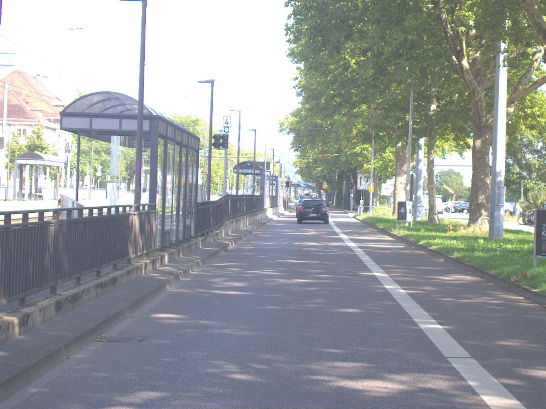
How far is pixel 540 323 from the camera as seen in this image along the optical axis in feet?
47.0

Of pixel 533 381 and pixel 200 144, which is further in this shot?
pixel 200 144

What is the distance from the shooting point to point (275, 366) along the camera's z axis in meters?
10.6

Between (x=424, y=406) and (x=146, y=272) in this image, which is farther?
(x=146, y=272)

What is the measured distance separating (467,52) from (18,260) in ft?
112

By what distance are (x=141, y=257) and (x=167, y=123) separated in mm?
3852

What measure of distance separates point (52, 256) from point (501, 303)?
7360 millimetres

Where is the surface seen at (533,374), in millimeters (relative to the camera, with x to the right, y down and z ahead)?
(2283, 1483, 10222)

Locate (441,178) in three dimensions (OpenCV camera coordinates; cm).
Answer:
(869, -135, 6032)

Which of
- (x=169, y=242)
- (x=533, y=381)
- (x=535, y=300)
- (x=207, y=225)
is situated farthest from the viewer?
(x=207, y=225)

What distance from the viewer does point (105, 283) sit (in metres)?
15.6

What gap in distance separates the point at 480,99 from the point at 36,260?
132 feet

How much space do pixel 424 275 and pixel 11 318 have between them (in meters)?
12.7

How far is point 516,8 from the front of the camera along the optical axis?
111 ft

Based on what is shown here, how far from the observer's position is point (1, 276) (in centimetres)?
1045

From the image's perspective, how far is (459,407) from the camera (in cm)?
853

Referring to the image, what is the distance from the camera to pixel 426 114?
55744 mm

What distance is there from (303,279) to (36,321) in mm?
10553

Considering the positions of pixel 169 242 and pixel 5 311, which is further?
pixel 169 242

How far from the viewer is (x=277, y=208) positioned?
3012 inches

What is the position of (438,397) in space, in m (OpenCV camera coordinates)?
(1.27, 1.47, 9.00)

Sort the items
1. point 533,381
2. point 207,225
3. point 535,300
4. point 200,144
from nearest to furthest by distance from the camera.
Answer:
point 533,381
point 535,300
point 200,144
point 207,225

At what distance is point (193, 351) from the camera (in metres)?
11.6
